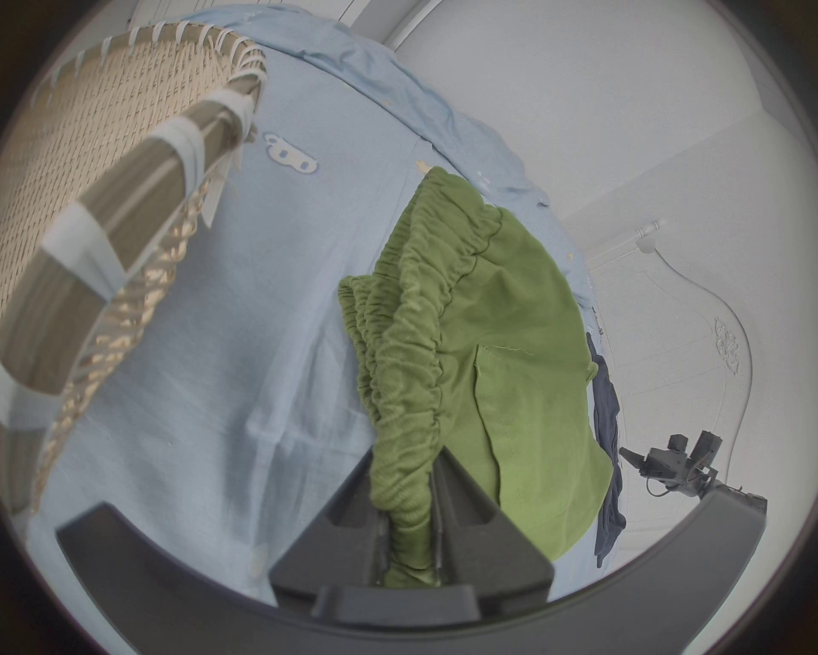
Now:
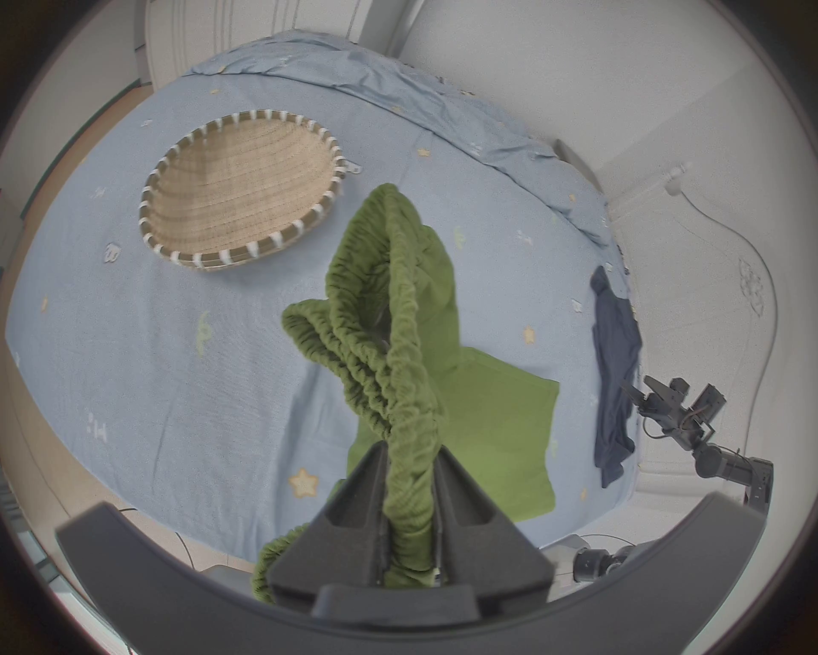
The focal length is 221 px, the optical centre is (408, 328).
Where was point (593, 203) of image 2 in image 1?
[581, 261]
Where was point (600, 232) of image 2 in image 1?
[588, 294]
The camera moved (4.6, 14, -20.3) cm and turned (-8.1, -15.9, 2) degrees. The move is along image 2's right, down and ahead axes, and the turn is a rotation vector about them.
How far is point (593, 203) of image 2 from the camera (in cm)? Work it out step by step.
Match in image 1: (581, 261)
Lens distortion: too large to triangulate
Depth by eye ≈ 61.0 cm
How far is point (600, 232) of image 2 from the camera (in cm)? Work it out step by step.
Match in image 1: (588, 294)
Lens distortion: too large to triangulate
Depth by eye ≈ 61.0 cm
